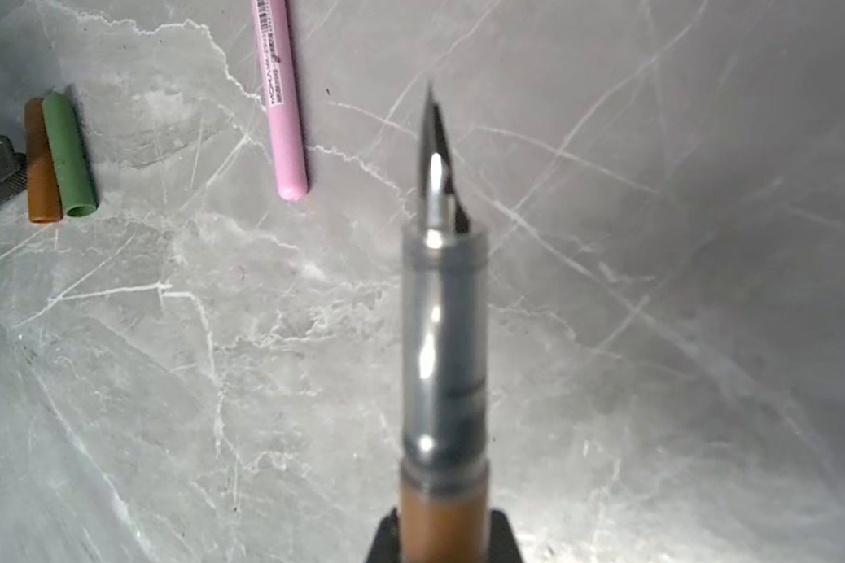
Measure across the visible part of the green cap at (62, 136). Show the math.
Real span ≈ 5.8 cm
Edges: (52, 93), (82, 216)
Apparent span = √((82 - 52)² + (216 - 93)²) = 127 px
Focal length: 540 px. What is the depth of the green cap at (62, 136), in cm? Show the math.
Depth = focal length · real span / apparent span = 540 · 5.8 / 127 = 24.7 cm
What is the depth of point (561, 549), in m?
0.15
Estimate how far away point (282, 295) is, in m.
0.20
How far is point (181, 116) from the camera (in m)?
0.23
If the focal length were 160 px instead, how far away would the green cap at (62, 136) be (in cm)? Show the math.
Depth = focal length · real span / apparent span = 160 · 5.8 / 127 = 7.3 cm
